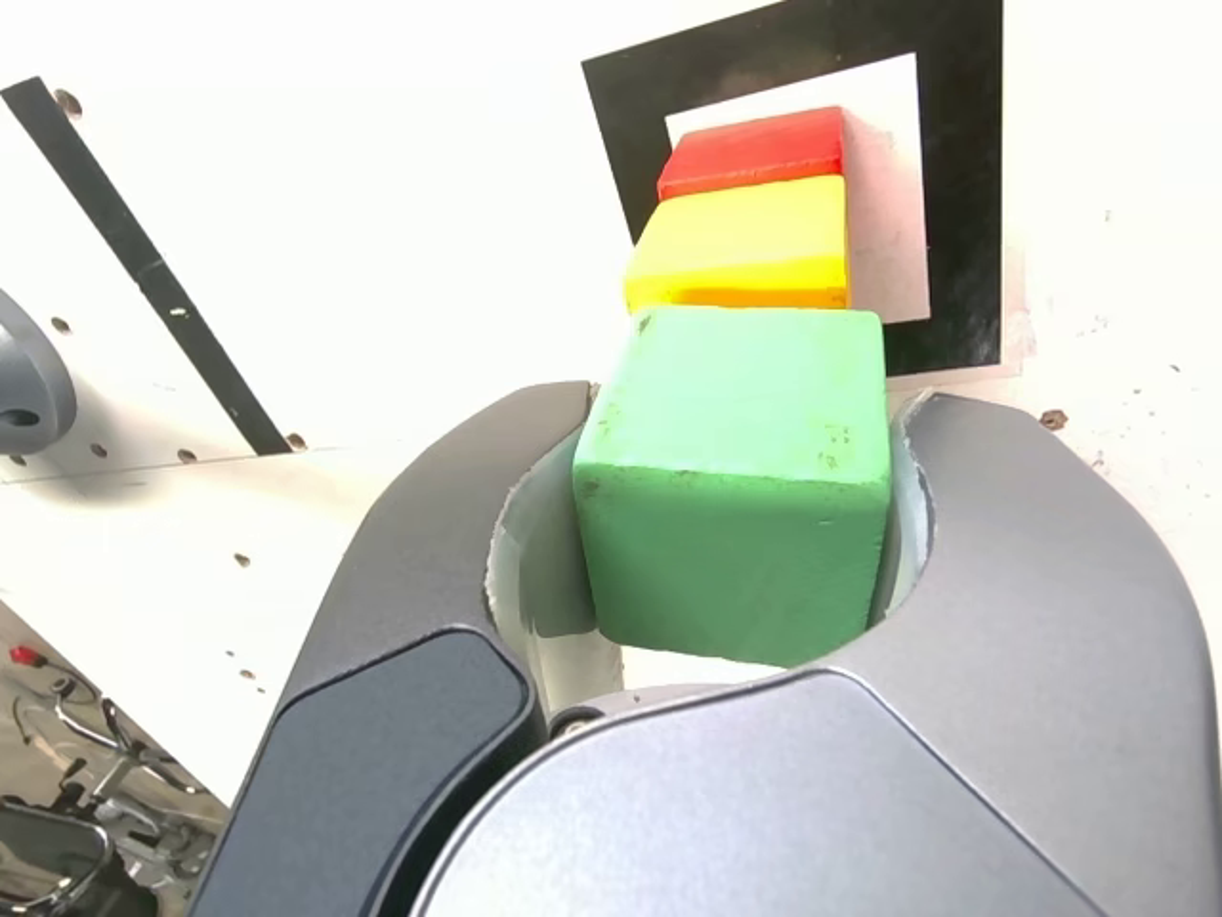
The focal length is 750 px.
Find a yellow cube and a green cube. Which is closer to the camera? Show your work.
Yellow cube: at (757, 243), depth ≈ 13.7 cm
Green cube: at (732, 467), depth ≈ 9.2 cm
Depths: 9.2 < 13.7
Closer: green cube
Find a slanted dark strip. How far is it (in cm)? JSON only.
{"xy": [197, 333], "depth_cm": 28.3}
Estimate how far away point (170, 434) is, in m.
0.325
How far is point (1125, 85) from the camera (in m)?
0.166
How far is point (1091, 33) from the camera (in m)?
0.162
